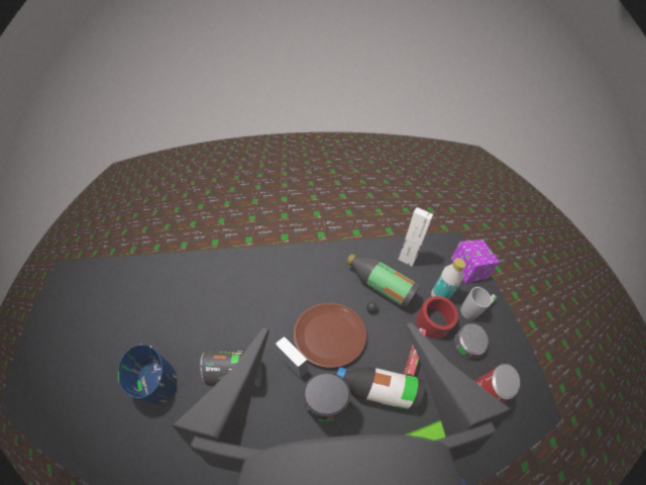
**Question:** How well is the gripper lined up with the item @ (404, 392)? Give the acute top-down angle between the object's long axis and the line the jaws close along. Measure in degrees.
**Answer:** 20

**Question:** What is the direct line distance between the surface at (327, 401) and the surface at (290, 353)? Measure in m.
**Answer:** 0.117

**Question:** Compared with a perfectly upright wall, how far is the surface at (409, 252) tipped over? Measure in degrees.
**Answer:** 0

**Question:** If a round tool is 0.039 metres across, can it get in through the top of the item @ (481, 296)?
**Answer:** Yep

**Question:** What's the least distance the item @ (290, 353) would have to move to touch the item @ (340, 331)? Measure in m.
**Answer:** 0.013

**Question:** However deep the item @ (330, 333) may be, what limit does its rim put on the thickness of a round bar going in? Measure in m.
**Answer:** 0.150

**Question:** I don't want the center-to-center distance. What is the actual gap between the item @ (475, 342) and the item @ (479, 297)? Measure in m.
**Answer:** 0.029

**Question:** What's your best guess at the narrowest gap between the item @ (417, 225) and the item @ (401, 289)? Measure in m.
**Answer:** 0.089

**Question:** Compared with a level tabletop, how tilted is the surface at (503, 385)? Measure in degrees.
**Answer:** 1

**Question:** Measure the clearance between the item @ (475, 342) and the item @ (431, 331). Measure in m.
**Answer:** 0.022

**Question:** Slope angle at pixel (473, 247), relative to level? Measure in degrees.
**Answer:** 0

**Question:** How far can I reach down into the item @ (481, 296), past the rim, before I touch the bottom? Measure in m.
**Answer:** 0.066

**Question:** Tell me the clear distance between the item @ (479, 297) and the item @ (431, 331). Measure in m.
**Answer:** 0.045

